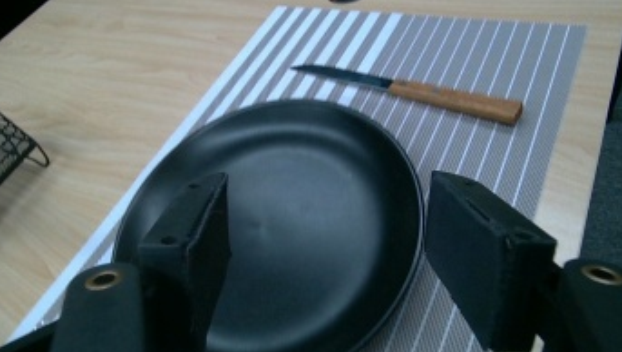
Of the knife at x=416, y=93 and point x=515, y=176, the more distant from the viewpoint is the knife at x=416, y=93.
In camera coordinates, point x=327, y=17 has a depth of 42 centimetres.
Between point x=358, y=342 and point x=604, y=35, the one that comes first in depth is point x=358, y=342.
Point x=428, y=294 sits 23 centimetres from the camera.
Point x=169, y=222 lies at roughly 8 centimetres from the camera.
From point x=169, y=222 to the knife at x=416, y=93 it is 27 centimetres.
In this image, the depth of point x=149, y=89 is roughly 42 centimetres.
